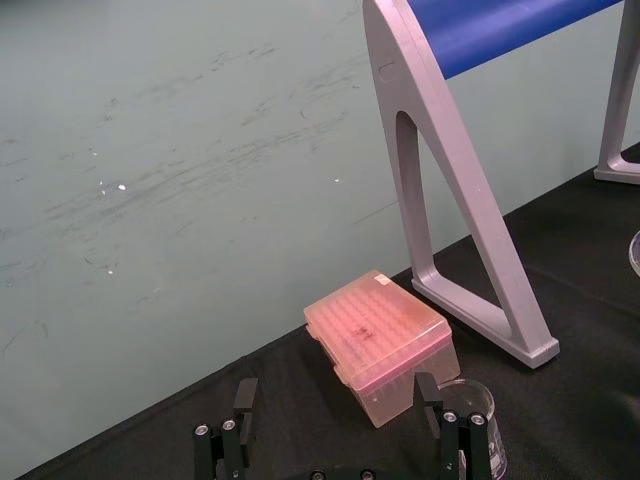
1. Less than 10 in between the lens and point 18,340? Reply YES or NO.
NO
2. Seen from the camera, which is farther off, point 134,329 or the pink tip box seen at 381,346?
point 134,329
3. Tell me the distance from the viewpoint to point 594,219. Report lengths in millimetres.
about 382 mm
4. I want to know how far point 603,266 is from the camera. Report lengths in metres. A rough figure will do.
about 0.33 m
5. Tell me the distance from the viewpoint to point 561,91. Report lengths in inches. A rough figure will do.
about 31 in
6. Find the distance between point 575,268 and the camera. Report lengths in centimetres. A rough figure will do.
about 34 cm
